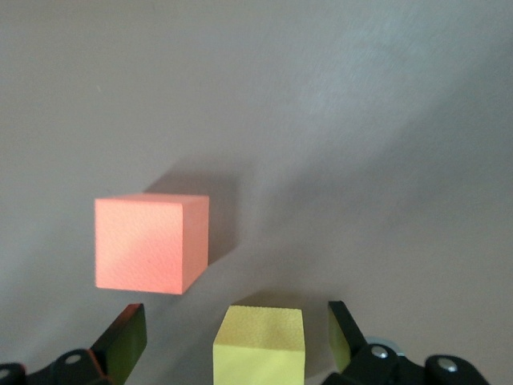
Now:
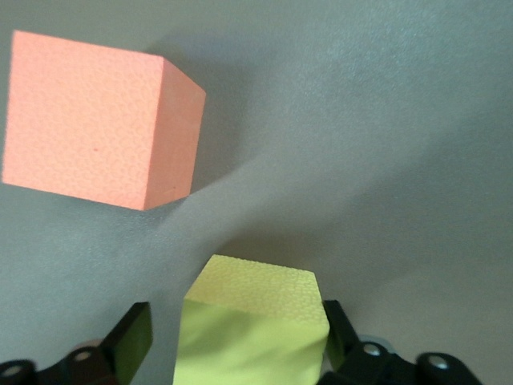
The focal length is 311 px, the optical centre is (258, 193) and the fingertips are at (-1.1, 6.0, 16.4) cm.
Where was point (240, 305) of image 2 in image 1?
[248, 343]
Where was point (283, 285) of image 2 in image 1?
[278, 324]
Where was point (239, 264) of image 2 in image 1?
[247, 311]
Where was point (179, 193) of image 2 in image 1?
[200, 269]
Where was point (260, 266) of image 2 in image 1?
[263, 310]
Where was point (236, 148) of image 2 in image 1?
[235, 231]
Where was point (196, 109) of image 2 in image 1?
[204, 212]
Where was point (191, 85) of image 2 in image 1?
[199, 201]
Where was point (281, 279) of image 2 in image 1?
[277, 319]
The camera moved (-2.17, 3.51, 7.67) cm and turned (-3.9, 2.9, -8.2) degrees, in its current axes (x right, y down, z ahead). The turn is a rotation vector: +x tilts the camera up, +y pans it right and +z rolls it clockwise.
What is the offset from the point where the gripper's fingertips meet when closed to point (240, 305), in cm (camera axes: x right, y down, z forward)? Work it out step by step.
Same point in image 1: (248, 343)
Lens distortion: small
Without the rotation = (248, 343) rotated by (3.9, -2.9, 8.2) degrees = (213, 314)
Shift in x = 213 - 240 = -27 px
Pixels from centre = 213 - 258 = -45 px
Depth = (focal length × move right - pixels from centre × move ahead) / shift = (311 × (-2.17) - (-45) × 7.67) / (-27) = (-674.87 - (-345.15)) / (-27) = -329.72 / (-27) = 12.2 cm
Right of the camera = (x - centre x) × depth / focal length = (240 - 258) × 12.2 / 311 = -0.7 cm
Down from the camera = (y - centre y) × depth / focal length = (305 - 193) × 12.2 / 311 = 4.4 cm
From the fingertips = (right, down, depth) - fingertips = (-0.7, 4.4, 12.2) - (-1.1, 6.0, 16.4) = (0.4, -1.6, -4.2) cm
Between the fingers? no
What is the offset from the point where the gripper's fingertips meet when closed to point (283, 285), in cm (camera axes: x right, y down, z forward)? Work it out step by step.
Same point in image 1: (278, 324)
Lens distortion: small
Without the rotation = (278, 324) rotated by (3.9, -2.9, 8.2) degrees = (245, 300)
Shift in x = 245 - 283 = -38 px
Pixels from centre = 245 - 258 = -13 px
Depth = (focal length × move right - pixels from centre × move ahead) / shift = (311 × (-2.17) - (-13) × 7.67) / (-38) = (-674.87 - (-99.71)) / (-38) = -575.16 / (-38) = 15.1 cm
Right of the camera = (x - centre x) × depth / focal length = (283 - 258) × 15.1 / 311 = 1.2 cm
Down from the camera = (y - centre y) × depth / focal length = (285 - 193) × 15.1 / 311 = 4.5 cm
From the fingertips = (right, down, depth) - fingertips = (1.2, 4.5, 15.1) - (-1.1, 6.0, 16.4) = (2.3, -1.5, -1.3) cm
Between the fingers? maybe
